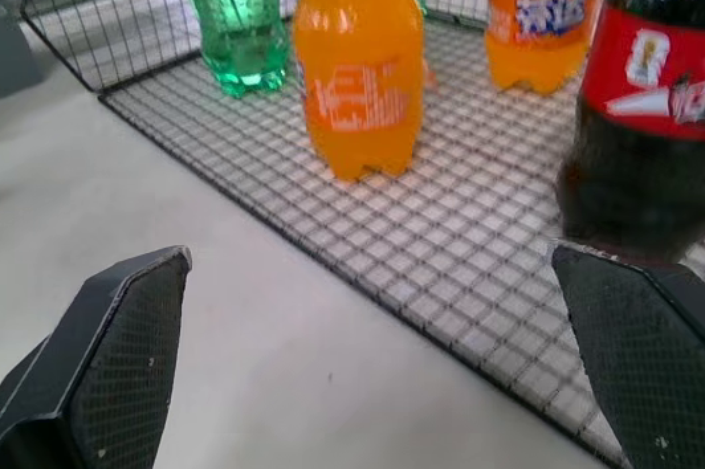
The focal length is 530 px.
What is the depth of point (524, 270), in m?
0.207
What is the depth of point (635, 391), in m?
0.076
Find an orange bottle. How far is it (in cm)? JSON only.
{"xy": [358, 16], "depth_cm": 22.1}
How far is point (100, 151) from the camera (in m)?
0.313
